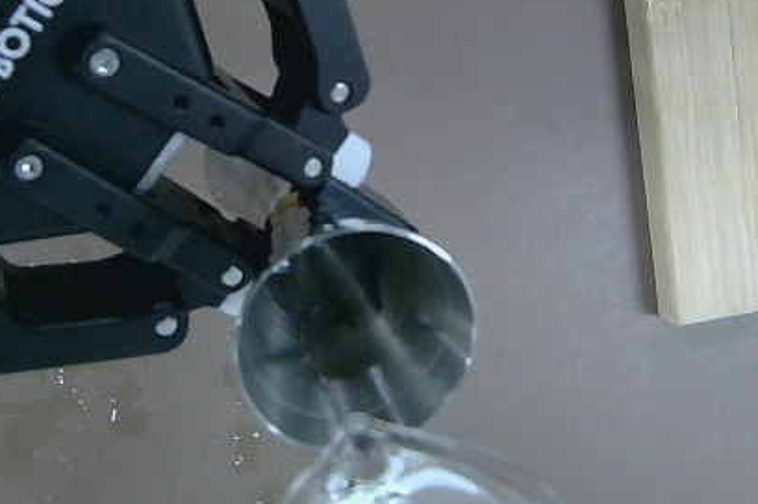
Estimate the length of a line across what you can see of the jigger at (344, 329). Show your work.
Real span ≈ 4.8 cm
Opposite edges: (235, 350), (473, 305)
Apparent span = √((473 − 235)² + (350 − 305)²) = 242 px
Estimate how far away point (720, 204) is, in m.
0.40
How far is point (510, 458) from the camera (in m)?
0.40
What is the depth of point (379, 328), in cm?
19.1
